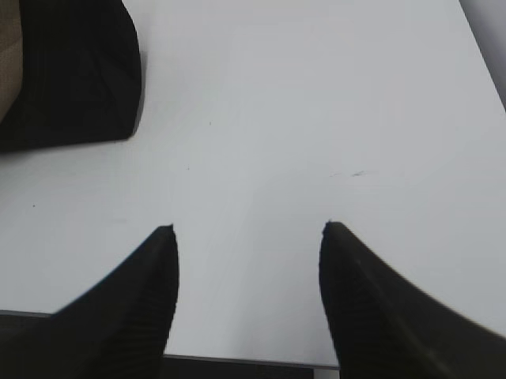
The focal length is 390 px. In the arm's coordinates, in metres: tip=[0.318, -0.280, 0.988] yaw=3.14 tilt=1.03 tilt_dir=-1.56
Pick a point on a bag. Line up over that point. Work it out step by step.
Bag: pixel (75, 71)
Where the gripper would land: (254, 367)
Gap right in the image ≈ -0.160 m
Gap up in the image ≈ 0.240 m
Image right, in the arm's axes = (cos(yaw), sin(yaw)) = (cos(3.14), sin(3.14)) = (-1.000, 0.002)
Image up, in the arm's axes = (-sin(yaw), cos(yaw)) = (-0.002, -1.000)
Move = gap right * image right + gap up * image up = -0.160 * (-1.000, 0.002) + 0.240 * (-0.002, -1.000) = (0.160, -0.240) m
New position = tip + move = (0.318, -0.280) + (0.160, -0.240) = (0.478, -0.520) m
Distance to move = sqrt(0.160^2 + (-0.240)^2) = 0.288 m
Lined up before moving (within 0.02 m)? 0.288 >= 0.02, so no
